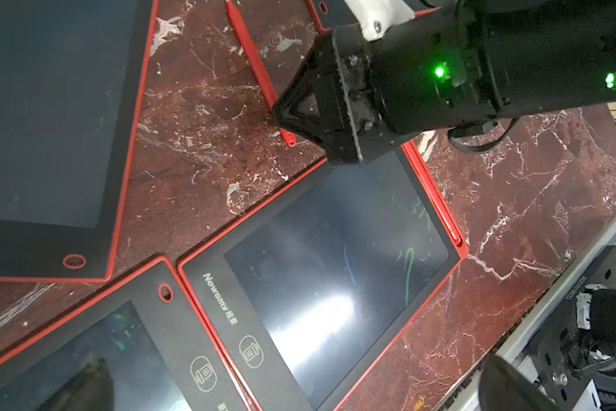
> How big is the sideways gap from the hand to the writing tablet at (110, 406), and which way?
4.8 centimetres to the left or so.
